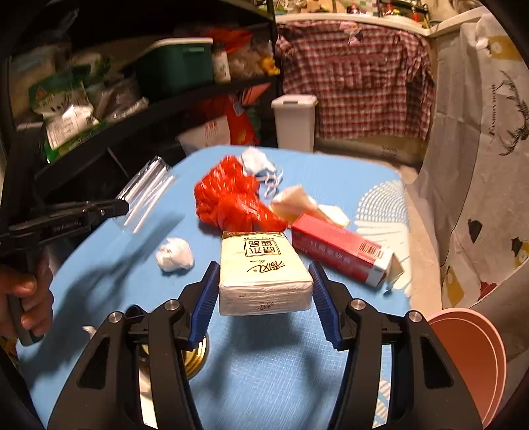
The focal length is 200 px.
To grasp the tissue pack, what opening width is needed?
0.051 m

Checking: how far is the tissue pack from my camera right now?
0.111 m

